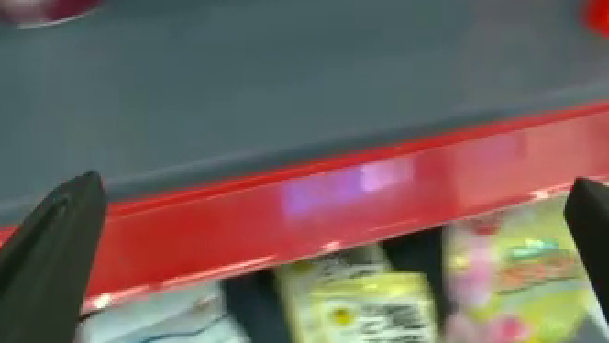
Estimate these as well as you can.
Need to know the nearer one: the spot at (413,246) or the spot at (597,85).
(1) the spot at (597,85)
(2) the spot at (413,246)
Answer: 1
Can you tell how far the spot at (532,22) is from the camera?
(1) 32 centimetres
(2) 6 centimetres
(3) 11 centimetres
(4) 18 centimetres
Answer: 1
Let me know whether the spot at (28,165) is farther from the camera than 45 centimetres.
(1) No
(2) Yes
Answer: 1
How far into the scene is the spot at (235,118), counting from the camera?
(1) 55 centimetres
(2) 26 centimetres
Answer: 2
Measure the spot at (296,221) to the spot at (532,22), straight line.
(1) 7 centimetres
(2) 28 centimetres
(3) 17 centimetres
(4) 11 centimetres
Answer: 3
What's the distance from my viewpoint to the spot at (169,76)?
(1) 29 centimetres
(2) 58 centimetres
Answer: 1
